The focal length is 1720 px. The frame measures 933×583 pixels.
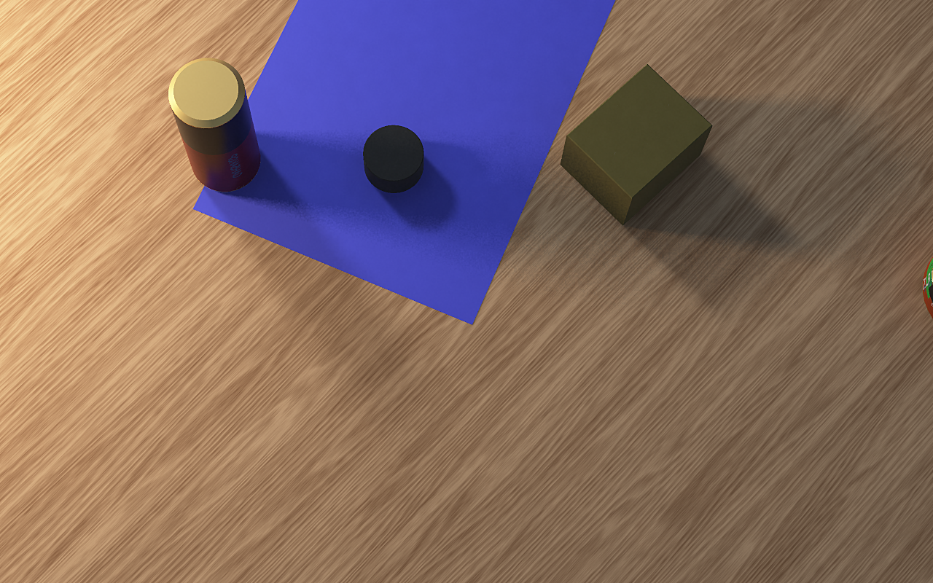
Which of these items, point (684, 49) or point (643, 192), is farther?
point (684, 49)

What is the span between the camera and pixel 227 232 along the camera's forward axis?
4.274 feet

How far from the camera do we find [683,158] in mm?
1288

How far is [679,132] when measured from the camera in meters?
1.272

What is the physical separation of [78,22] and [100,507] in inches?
15.19

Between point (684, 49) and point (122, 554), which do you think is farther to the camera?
point (684, 49)

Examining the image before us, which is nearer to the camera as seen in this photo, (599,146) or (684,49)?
(599,146)

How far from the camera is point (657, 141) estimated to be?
1270 mm

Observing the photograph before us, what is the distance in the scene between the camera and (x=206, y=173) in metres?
1.276

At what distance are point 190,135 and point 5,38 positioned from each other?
23.3 centimetres

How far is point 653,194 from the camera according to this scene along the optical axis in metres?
1.310

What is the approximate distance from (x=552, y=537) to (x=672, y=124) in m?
0.317

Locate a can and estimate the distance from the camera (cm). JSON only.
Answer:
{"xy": [215, 124], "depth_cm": 118.7}

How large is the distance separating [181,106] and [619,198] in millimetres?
328

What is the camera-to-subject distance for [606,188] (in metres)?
1.283

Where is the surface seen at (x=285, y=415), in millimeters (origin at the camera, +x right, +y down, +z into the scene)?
(-133, 91, 1262)

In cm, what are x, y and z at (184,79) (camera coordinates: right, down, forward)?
(-19.6, -14.8, 119.4)

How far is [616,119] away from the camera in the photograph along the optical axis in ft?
4.179
